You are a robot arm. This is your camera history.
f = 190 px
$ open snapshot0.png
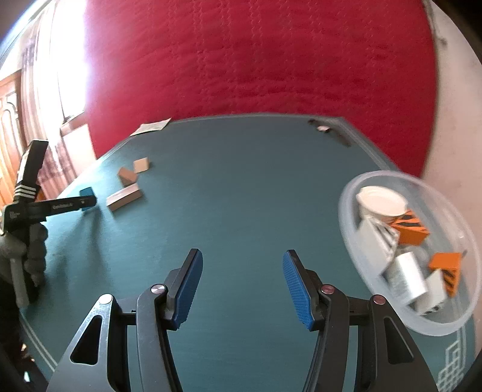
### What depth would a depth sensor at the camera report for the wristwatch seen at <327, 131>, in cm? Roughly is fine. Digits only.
41

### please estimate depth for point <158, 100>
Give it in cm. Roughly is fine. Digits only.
60

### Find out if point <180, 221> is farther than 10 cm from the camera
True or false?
True

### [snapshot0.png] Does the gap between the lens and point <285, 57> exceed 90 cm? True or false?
False

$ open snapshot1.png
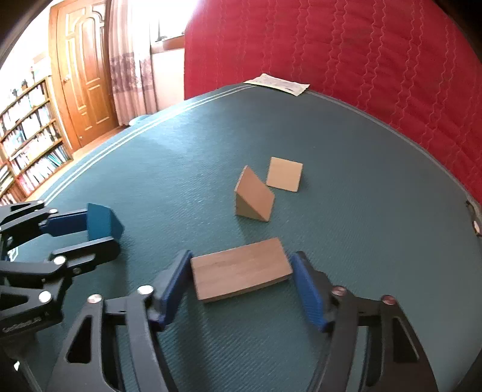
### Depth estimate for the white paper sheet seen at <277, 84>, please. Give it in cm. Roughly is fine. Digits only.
39

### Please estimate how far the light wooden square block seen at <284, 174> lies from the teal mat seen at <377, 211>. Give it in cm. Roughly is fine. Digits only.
11

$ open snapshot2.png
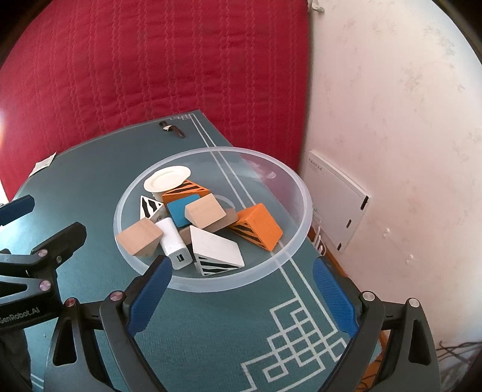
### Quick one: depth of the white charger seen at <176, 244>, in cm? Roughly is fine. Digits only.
15

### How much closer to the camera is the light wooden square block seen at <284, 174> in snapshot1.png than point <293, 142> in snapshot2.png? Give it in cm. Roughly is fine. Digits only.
71

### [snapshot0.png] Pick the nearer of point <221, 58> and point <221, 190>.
point <221, 190>

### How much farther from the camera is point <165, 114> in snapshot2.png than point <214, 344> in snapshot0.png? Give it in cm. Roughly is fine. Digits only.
49

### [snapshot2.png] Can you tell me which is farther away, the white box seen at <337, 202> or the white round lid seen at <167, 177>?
white box

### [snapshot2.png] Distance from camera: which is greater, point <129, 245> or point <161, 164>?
point <161, 164>

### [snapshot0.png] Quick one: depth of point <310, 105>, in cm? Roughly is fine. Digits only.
55

